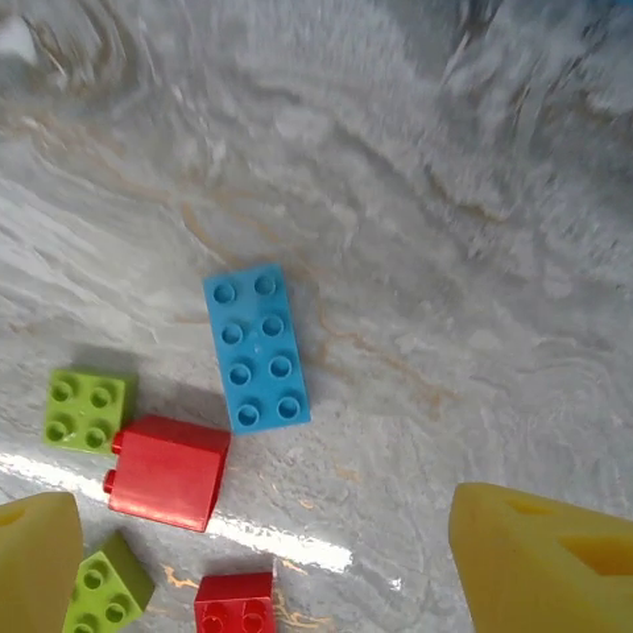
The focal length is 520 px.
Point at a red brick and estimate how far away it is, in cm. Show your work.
Position in the image: (166, 470)
Edges: (117, 458), (220, 483)
Size in pixels = √((220 - 117)² + (483 - 458)²) = 106 px
Actual size ≈ 4.0 cm
Distance from the camera = focal length · actual size / size in pixels = 520 · 4.0 / 106 = 19.6 cm
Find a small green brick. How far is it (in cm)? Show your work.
Position in the image: (89, 410)
Edges: (47, 406), (131, 416)
Size in pixels = √((131 - 47)² + (416 - 406)²) = 85 px
Actual size ≈ 3.4 cm
Distance from the camera = focal length · actual size / size in pixels = 520 · 3.4 / 85 = 20.8 cm
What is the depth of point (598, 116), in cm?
21.1
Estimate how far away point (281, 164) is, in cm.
22.0
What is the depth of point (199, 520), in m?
0.192
